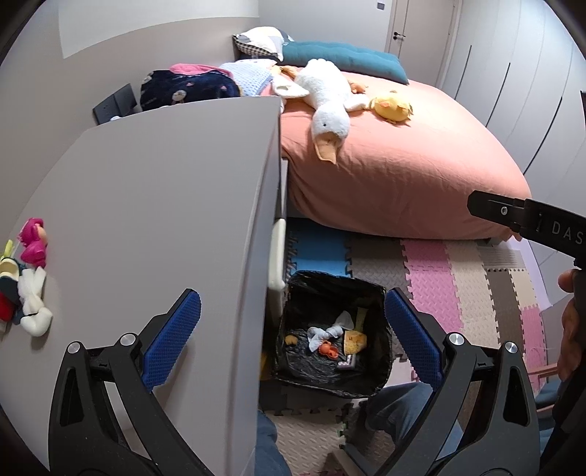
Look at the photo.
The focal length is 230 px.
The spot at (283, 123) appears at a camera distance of 31.7 inches.
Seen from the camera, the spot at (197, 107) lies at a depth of 12.6 inches.
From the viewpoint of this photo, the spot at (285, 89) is 34.3 inches away.
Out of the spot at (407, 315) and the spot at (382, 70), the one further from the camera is the spot at (382, 70).
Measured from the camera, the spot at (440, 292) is 35.6 inches away.
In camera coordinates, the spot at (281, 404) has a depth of 25.3 inches.
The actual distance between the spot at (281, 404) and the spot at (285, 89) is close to 50.4 inches.
